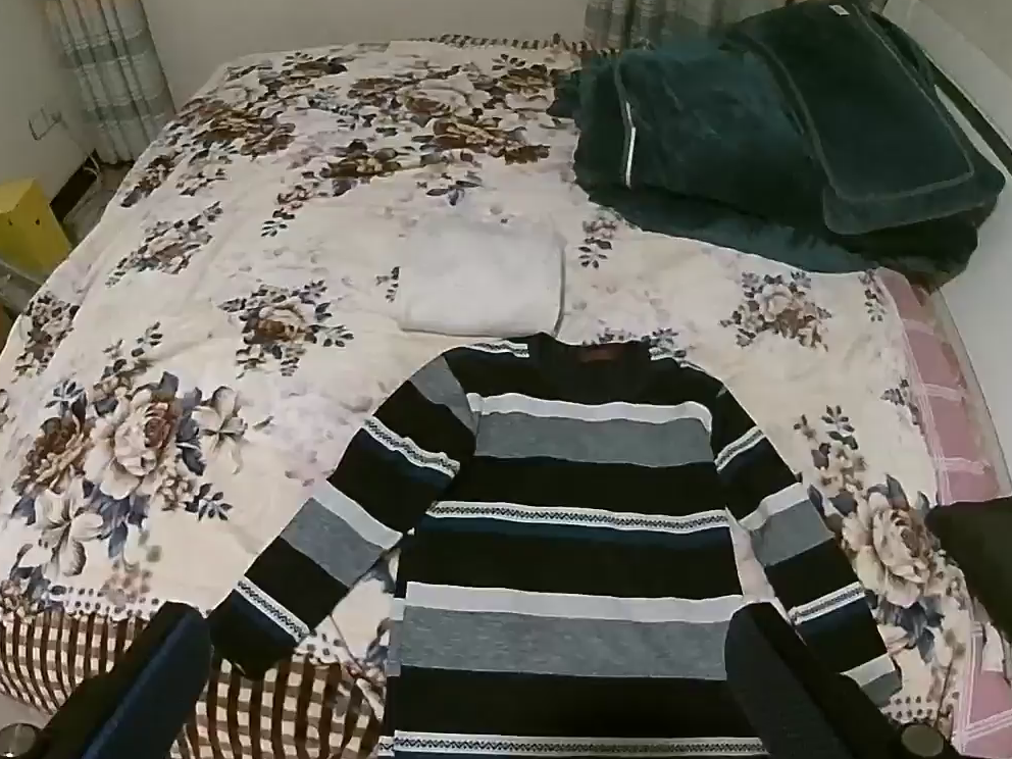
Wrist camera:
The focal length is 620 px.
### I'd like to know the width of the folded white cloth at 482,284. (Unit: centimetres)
25.0 centimetres

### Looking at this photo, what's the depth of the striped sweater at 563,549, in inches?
28.4 inches

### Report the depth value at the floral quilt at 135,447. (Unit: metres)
0.810 metres

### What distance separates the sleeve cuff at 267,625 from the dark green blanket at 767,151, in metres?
1.090 metres

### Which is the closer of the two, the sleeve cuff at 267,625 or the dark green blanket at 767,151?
the sleeve cuff

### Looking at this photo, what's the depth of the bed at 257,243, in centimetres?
103.5 centimetres

